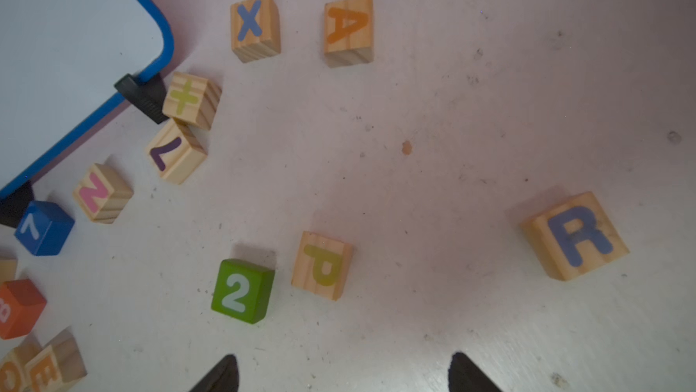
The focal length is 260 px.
[request] If the blue cube at (45, 224) and the block at (576, 242) were lined up directly in front of the lens without changing how far each is from it, which would stay fully visible, the blue cube at (45, 224) or the block at (576, 242)?
[reply] the block
[request] If you nudge a selection box from the green cube at (243, 280) to the block at (576, 242) on this image using arrow keys, do you press left or right?
[reply] right
[request] Suppose something hits the blue cube at (45, 224) on the side opposite the green cube at (243, 280). Does the blue cube at (45, 224) move left or right in the image?
[reply] right
[request] To slide the blue cube at (45, 224) until it touches the block at (576, 242), which way, right or left, must the blue cube at (45, 224) be pushed as seen in the image?
[reply] right
